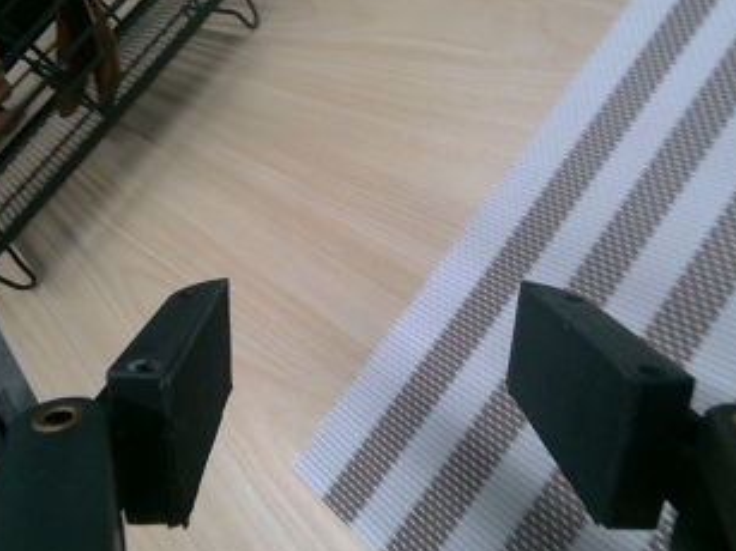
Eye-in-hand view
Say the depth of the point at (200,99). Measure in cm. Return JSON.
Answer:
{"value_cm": 28.6}
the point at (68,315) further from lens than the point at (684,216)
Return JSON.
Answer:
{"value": true}
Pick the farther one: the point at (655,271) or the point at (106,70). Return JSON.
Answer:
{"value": "point at (106,70)"}
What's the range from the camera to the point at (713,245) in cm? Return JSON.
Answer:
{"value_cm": 14.2}
